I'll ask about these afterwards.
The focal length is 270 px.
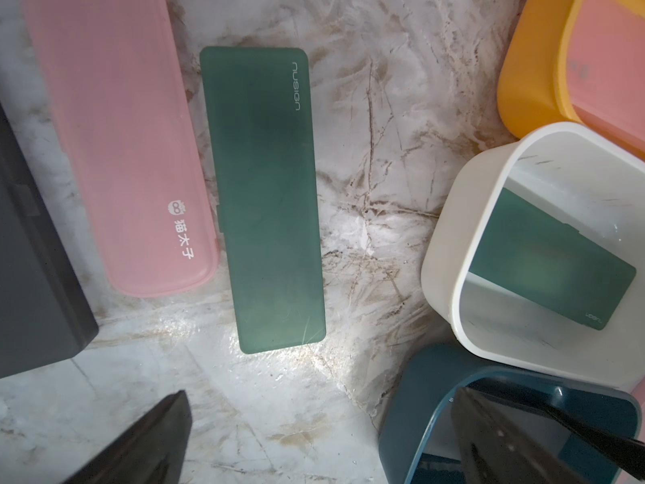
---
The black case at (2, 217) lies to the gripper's left.
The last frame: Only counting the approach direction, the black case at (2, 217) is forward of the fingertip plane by 0.09 m.
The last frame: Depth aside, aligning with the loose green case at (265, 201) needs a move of 0.04 m left and 0.03 m up.
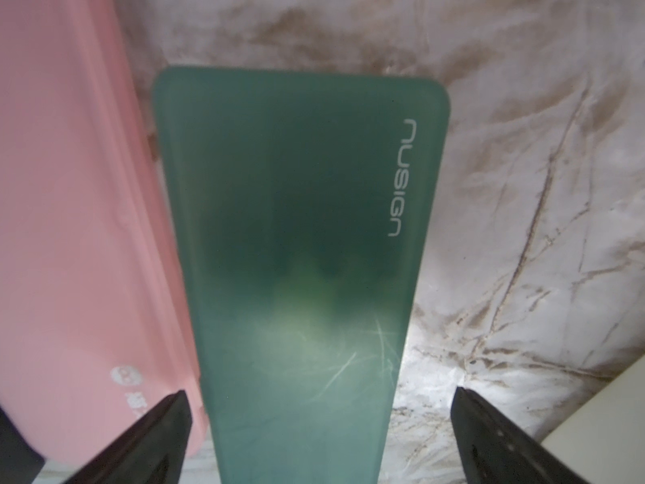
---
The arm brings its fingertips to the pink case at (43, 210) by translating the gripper 0.08 m left, 0.06 m up and 0.01 m forward.
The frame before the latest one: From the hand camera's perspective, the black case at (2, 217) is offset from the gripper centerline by 0.03 m up.
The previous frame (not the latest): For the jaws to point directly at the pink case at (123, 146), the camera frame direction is up.
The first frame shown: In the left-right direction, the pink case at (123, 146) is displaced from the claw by 0.12 m left.
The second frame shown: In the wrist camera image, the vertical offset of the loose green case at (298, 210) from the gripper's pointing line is 0.07 m up.
